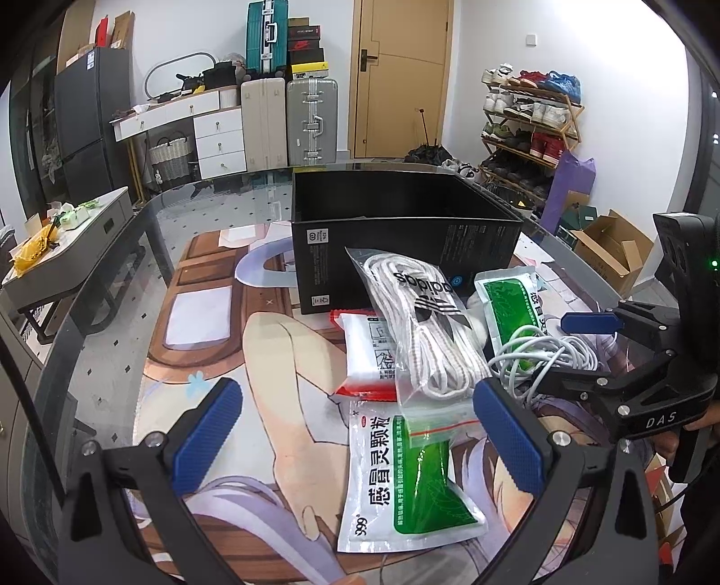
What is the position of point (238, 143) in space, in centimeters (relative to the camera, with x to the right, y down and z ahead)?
(-82.9, -108.2, 156.3)

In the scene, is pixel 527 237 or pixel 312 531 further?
pixel 527 237

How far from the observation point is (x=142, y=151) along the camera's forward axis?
1463 mm

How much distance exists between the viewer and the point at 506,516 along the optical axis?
9.6 cm

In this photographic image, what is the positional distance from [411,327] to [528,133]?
76.34 inches

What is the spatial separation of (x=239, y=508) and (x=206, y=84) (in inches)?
84.80

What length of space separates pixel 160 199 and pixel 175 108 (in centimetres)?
154.3

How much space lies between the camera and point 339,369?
0.549 feet

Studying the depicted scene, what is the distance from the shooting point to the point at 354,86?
6.197 feet

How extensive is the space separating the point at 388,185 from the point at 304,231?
0.146m

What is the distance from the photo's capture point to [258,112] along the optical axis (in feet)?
4.751

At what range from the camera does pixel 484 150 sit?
1966 mm

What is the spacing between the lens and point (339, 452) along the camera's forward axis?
0.127 meters

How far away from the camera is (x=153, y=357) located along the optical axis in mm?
158

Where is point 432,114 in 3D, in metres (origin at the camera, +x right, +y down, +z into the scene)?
(0.730, -1.844, 2.229)

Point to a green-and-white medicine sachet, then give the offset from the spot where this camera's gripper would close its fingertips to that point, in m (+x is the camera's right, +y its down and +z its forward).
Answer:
(405, 468), offset (0.022, 0.046, -0.017)

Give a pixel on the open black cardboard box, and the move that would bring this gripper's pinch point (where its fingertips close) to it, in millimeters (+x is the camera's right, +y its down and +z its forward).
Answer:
(405,234), offset (30, -77, 44)

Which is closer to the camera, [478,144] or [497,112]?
[497,112]

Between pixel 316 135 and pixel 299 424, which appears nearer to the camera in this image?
pixel 299 424
